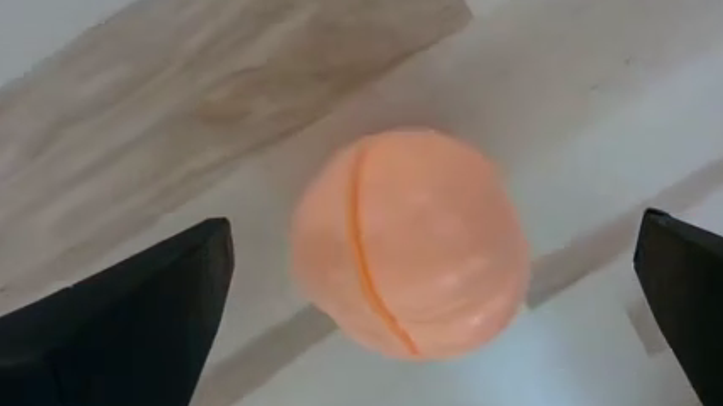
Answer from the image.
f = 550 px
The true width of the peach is 2 in.
